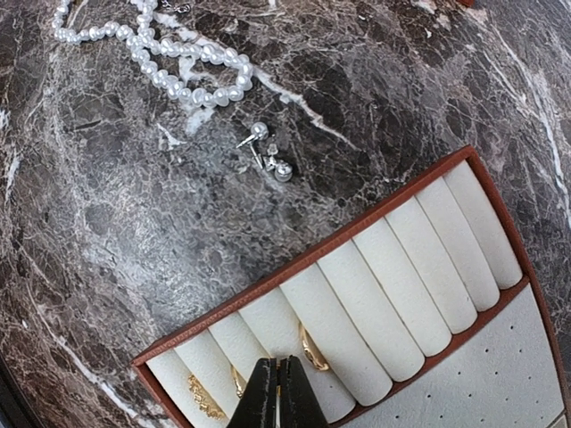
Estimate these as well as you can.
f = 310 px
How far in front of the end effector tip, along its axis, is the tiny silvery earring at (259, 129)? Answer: 61 millimetres
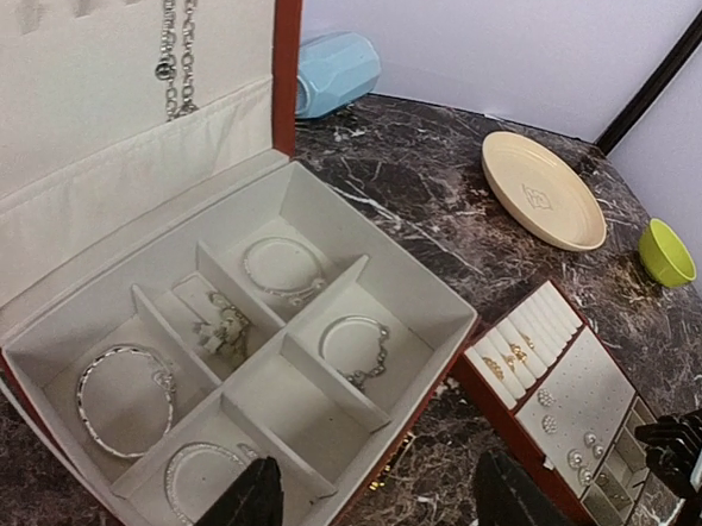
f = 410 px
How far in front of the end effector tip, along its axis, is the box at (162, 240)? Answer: 134 millimetres
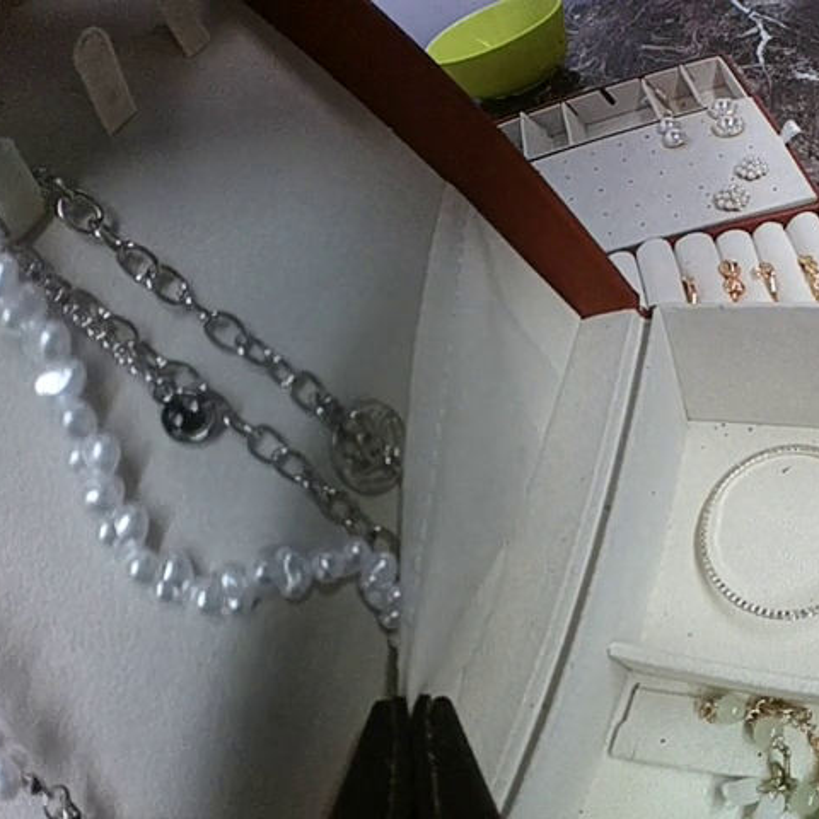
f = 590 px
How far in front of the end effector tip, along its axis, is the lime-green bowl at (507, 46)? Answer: 335 millimetres
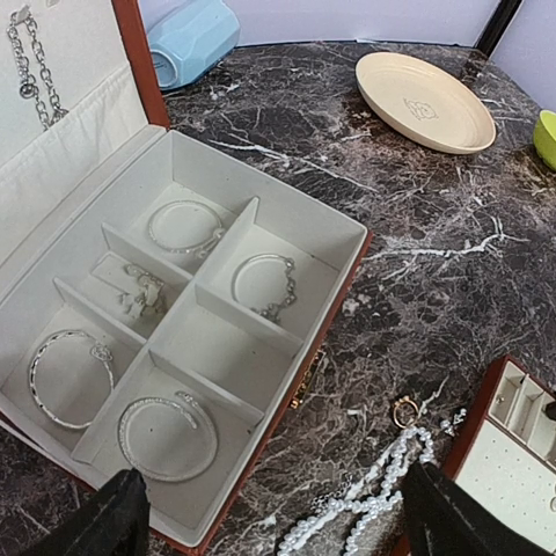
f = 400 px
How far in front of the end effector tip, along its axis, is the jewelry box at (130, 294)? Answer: 176 millimetres
